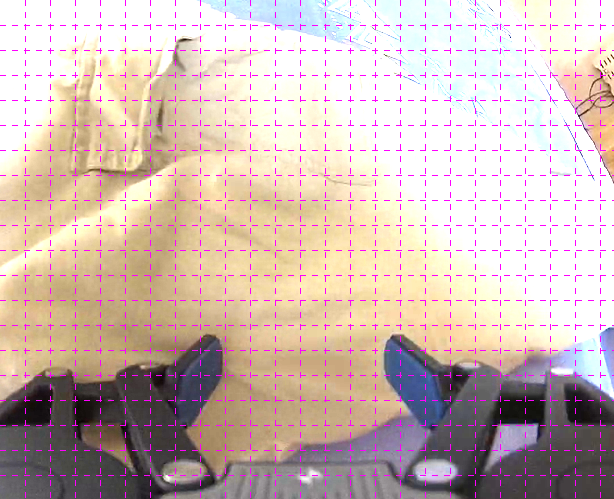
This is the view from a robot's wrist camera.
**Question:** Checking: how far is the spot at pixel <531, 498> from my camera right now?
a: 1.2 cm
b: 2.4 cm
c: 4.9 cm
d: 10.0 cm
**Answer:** c

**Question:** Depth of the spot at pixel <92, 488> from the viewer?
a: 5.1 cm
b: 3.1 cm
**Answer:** a

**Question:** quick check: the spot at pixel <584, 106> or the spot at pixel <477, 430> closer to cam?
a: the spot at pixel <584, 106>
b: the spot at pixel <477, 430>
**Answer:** b

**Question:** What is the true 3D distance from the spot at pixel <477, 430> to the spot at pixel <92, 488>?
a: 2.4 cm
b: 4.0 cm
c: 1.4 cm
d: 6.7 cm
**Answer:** d

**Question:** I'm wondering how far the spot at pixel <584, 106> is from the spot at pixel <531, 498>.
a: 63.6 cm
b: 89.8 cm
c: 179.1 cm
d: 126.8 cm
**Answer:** c

